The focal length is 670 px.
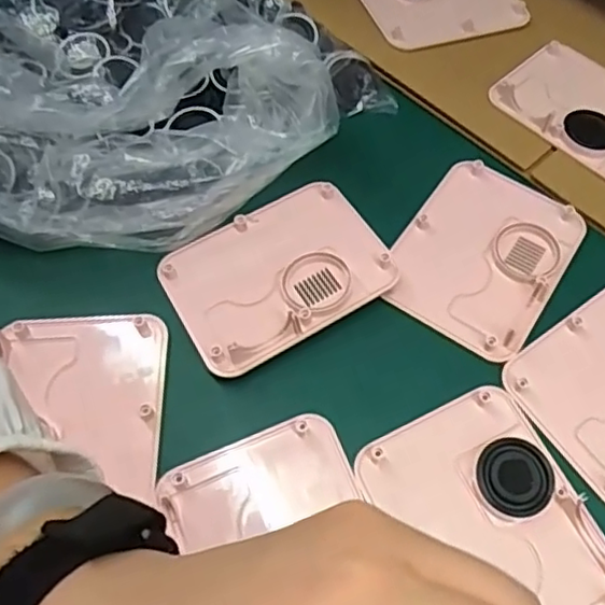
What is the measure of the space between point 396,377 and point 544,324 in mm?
95

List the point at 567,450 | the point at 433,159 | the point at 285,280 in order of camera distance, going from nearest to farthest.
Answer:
the point at 567,450
the point at 285,280
the point at 433,159

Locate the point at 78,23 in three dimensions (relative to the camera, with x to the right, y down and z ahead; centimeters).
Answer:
(-16.5, -20.6, 49.0)

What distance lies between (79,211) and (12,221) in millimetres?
38

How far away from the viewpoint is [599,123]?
1.477 ft

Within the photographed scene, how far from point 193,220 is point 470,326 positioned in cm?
17.9

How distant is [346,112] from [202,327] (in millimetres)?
196

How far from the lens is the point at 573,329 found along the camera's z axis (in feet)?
1.277

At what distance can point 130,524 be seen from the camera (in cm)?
21.4

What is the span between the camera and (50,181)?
1.328ft

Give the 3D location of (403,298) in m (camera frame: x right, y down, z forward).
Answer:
(0.060, -0.003, 0.398)

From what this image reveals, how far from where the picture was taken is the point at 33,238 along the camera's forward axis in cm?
40.8

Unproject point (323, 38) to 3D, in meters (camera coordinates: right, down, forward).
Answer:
(0.016, -0.200, 0.492)

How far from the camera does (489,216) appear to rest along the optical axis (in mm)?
430

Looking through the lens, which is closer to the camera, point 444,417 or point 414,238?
point 444,417

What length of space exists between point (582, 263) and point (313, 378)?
0.602 feet

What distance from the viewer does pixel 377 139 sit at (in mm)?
471

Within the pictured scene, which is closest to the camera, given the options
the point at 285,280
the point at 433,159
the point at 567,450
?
the point at 567,450

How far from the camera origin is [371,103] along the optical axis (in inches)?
18.83

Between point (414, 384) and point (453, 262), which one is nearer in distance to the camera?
point (414, 384)

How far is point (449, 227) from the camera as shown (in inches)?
16.85

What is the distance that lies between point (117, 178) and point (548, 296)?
0.266 metres

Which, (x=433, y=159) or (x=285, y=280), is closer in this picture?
(x=285, y=280)
